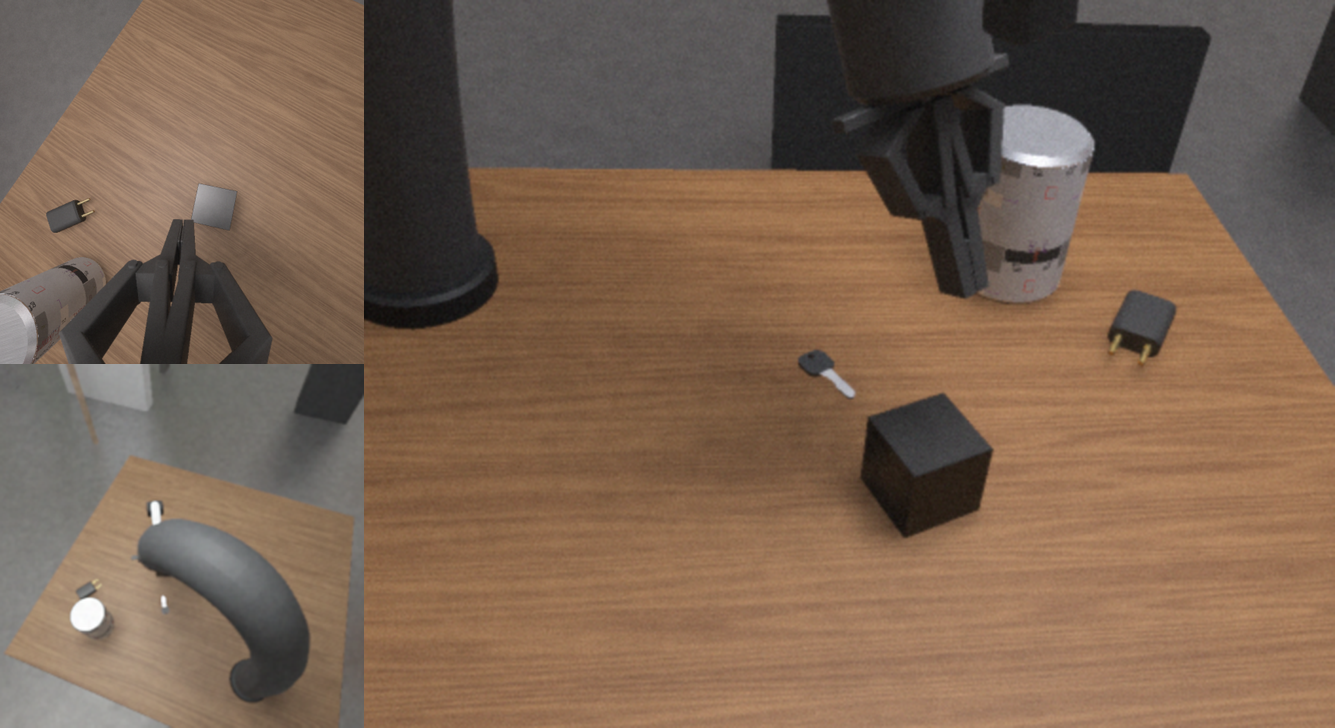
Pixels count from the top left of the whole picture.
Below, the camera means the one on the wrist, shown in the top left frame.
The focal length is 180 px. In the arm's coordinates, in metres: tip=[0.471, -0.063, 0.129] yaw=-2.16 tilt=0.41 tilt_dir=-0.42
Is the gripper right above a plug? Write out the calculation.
Plug: pixel (67, 215)
Spot straight below the gripper: (192, 219)
Error right in the picture ≈ -0.181 m
Error up in the picture ≈ -0.002 m
Picture right, in the arm's axes = (cos(yaw), sin(yaw)) = (cos(-2.16), sin(-2.16)) = (-0.556, -0.831)
Picture up, in the arm's axes = (-sin(yaw), cos(yaw)) = (0.831, -0.556)
Move = error right · picture right + error up · picture up = -0.181 · (-0.556, -0.831) + (-0.002) · (0.831, -0.556) = (0.099, 0.152) m
Target = tip + move = (0.471, -0.063) + (0.099, 0.152) = (0.570, 0.089) m
Distance to move = √(0.099² + 0.152²) = 0.181 m
Lined up (within 0.02 m)? 0.181 ≥ 0.02, so no
